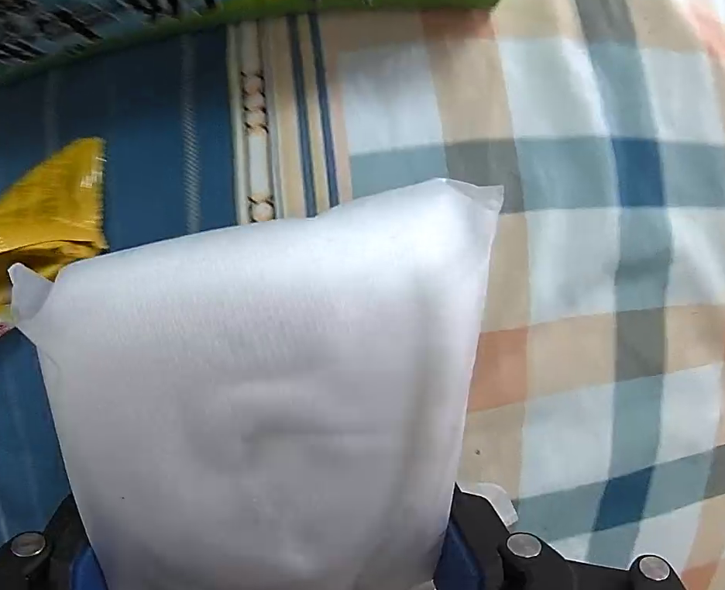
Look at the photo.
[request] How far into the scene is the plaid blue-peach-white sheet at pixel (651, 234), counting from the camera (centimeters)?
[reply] About 14 cm.
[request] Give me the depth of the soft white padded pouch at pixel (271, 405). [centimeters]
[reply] About 8 cm.
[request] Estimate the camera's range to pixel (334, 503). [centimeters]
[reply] About 8 cm.
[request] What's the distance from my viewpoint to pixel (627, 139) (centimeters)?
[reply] About 14 cm.
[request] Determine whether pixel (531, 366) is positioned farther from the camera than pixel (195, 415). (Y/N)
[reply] Y.
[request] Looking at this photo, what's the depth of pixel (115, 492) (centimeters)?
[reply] About 7 cm.
